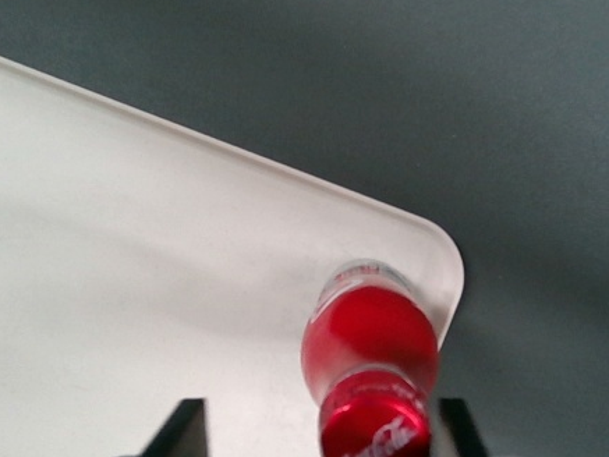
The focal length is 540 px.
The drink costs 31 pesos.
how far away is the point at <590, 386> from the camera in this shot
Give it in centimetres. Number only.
30.8
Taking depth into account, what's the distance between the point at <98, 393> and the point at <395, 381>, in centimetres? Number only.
24.0
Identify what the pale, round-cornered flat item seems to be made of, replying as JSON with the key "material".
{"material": "plastic"}
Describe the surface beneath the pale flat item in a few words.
A plain dark grey surface
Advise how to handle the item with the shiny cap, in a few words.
Grip it gently and keep upright
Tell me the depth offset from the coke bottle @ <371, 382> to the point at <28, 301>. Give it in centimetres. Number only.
18.7
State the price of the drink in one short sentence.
The drink costs 31 pesos.
